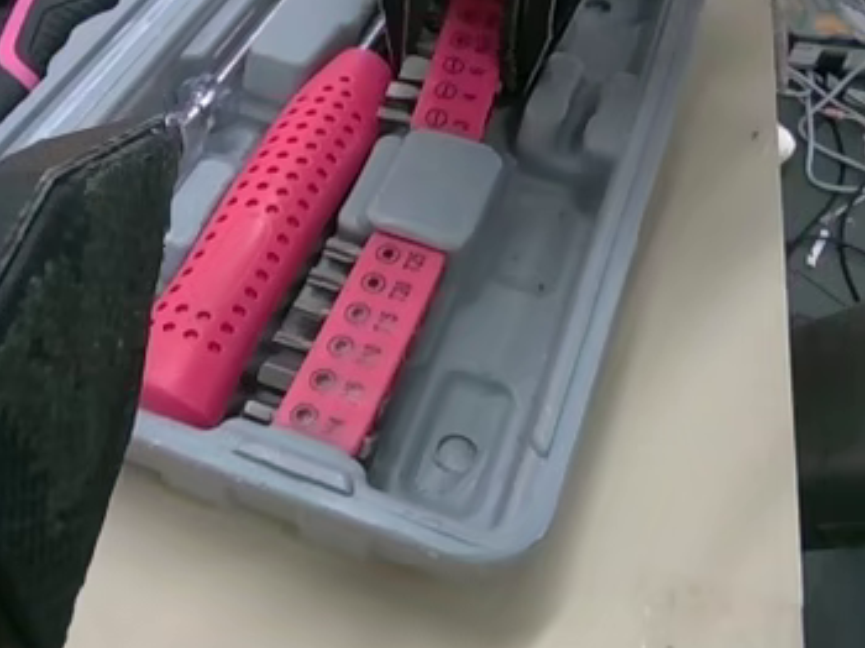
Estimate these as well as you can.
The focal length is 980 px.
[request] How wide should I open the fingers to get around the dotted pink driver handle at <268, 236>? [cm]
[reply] 2.1 centimetres
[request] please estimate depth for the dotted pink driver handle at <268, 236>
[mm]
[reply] 189 millimetres
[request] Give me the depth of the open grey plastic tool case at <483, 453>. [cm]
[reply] 18.0 centimetres
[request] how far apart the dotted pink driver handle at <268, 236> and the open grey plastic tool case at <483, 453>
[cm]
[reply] 5.8 centimetres
